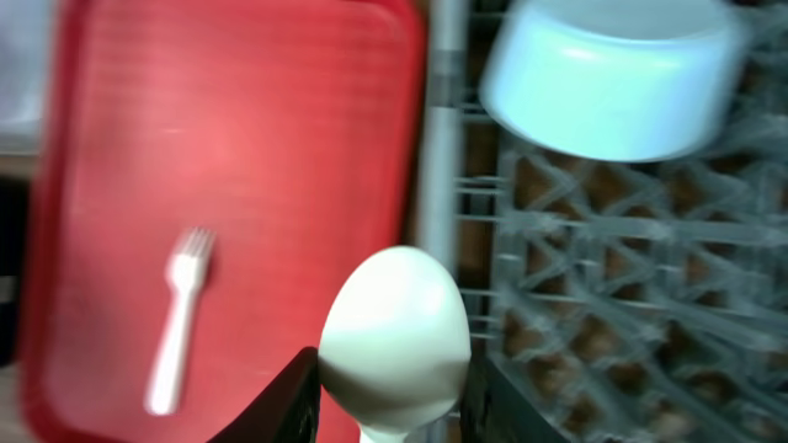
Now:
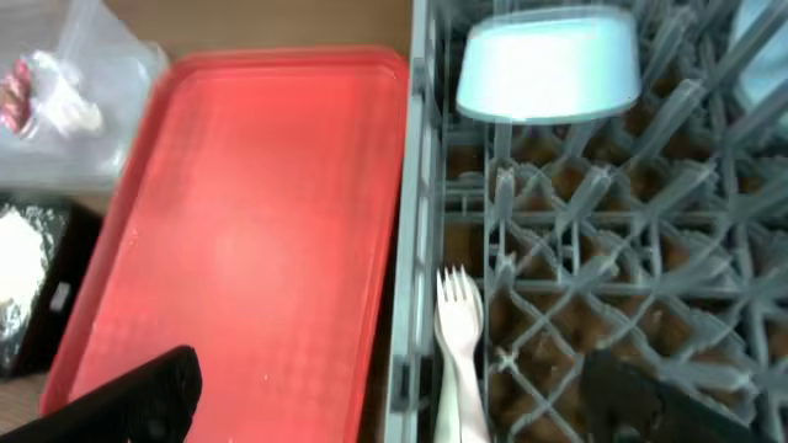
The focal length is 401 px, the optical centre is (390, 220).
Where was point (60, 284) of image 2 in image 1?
[2, 279]
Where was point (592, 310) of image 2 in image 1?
[602, 324]
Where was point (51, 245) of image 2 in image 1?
out of view
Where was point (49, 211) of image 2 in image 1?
out of view
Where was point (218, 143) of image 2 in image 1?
[167, 95]
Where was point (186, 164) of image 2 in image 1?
[128, 122]
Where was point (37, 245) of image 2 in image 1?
out of view
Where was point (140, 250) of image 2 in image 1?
[90, 231]
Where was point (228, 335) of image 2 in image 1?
[214, 330]
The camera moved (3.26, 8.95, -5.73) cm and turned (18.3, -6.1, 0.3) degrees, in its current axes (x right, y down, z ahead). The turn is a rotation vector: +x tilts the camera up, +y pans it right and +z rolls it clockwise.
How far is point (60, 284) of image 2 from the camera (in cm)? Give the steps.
Match in image 1: (2, 279)
Lens distortion: small
Corrected for the turn = (2, 279) rotated by (-18.3, 6.1, -0.3) degrees = (45, 410)
Parallax in y = 410 - 284 = 126 px
Pixels from centre = 410 - 220 = 190 px
Depth = (focal length * move down - pixels from centre * move ahead) / parallax = (401 * 8.95 - 190 * (-5.73)) / 126 = (3588.95 - (-1088.7)) / 126 = 4677.65 / 126 = 37.1 cm
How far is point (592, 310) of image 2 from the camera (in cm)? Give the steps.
Match in image 1: (602, 324)
Lens distortion: small
Corrected for the turn = (602, 324) rotated by (-18.3, 6.1, -0.3) degrees = (702, 492)
Parallax in y = 492 - 310 = 182 px
Pixels from centre = 492 - 220 = 272 px
Depth = (focal length * move down - pixels from centre * move ahead) / parallax = (401 * 8.95 - 272 * (-5.73)) / 182 = (3588.95 - (-1558.56)) / 182 = 5147.51 / 182 = 28.3 cm
